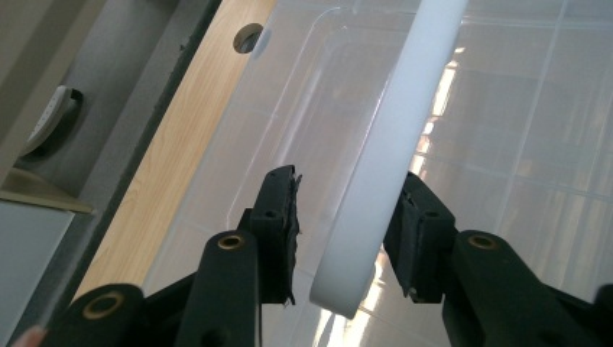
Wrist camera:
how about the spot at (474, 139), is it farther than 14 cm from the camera yes
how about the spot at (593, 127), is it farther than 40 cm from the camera no
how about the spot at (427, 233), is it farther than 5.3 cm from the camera yes
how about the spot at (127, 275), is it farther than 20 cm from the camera yes
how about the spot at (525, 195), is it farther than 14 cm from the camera yes
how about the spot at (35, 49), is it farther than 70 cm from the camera yes
